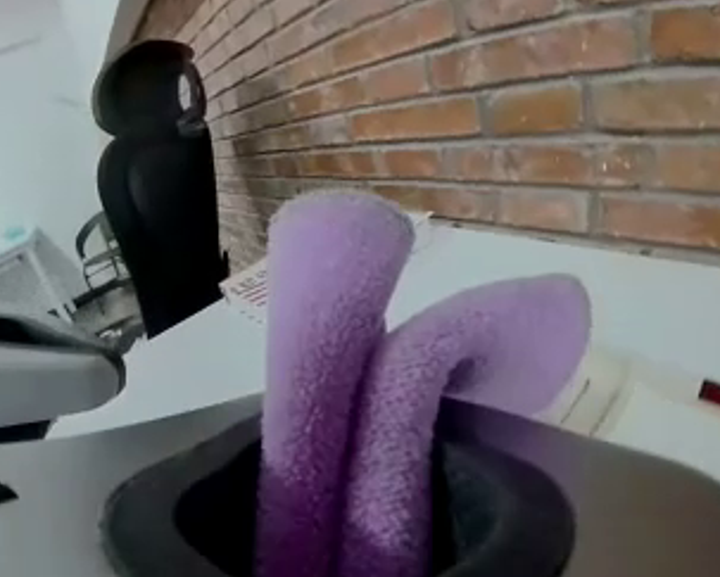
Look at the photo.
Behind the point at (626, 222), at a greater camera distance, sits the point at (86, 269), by 209.0 cm.
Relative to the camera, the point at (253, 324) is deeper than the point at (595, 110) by 13.6 cm.
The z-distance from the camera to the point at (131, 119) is 49.5 cm.
